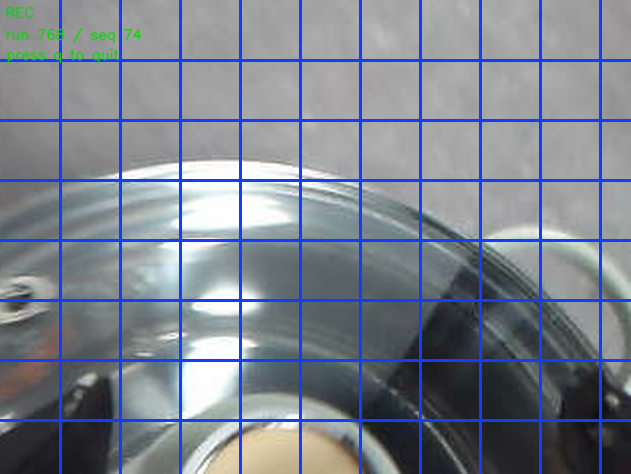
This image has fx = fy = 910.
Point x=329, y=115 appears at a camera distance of 47.7 cm.
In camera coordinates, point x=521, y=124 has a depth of 49.1 cm.
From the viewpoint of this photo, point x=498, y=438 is 30.7 cm away.
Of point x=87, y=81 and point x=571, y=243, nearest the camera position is point x=571, y=243.
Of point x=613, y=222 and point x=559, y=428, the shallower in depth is point x=559, y=428.
